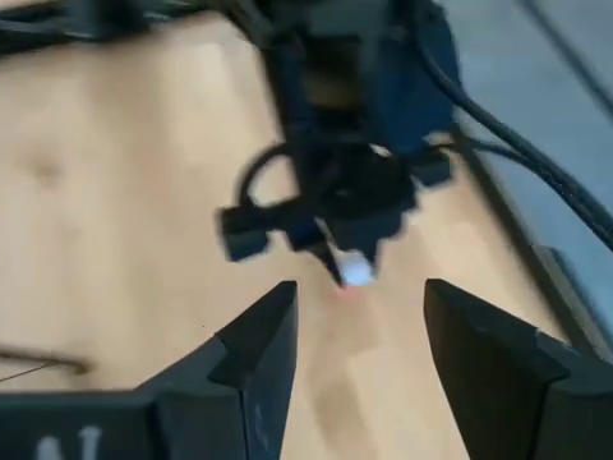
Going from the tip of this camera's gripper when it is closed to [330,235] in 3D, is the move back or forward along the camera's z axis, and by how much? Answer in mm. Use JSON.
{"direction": "forward", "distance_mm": 156}

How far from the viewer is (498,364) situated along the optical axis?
0.069 meters

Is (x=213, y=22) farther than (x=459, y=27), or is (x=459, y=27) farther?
(x=459, y=27)

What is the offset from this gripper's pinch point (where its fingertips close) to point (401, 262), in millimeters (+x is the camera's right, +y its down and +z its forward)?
(97, 20, 377)

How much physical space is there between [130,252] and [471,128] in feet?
1.487

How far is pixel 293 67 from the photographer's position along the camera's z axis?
0.819ft

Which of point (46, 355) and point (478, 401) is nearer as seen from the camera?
point (478, 401)

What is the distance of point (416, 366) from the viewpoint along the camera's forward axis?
1.452 feet

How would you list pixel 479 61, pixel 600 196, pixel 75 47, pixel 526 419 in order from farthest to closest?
pixel 479 61, pixel 600 196, pixel 75 47, pixel 526 419

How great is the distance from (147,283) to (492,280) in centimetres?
39.6

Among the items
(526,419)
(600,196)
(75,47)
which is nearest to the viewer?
(526,419)

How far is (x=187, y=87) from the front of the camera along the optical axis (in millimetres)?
575

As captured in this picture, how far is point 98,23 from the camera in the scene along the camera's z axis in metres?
0.583

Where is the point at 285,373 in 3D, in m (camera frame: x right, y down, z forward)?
(-0.004, 0.030, 0.088)

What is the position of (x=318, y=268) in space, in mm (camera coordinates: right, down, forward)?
(15, 45, 481)

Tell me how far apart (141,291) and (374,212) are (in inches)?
12.83

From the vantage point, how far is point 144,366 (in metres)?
0.440

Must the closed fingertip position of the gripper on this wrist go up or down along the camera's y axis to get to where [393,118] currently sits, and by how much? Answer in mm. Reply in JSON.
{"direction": "up", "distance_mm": 73}

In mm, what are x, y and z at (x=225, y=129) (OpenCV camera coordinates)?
(-105, -131, 550)

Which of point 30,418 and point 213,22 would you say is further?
point 213,22

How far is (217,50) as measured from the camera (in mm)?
600

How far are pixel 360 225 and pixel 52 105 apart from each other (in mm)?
508

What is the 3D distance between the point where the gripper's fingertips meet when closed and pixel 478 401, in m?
0.039

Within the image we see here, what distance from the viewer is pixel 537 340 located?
0.070m

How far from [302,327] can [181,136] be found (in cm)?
29.1

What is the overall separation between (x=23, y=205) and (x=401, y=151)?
1.590 ft

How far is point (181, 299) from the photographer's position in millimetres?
467
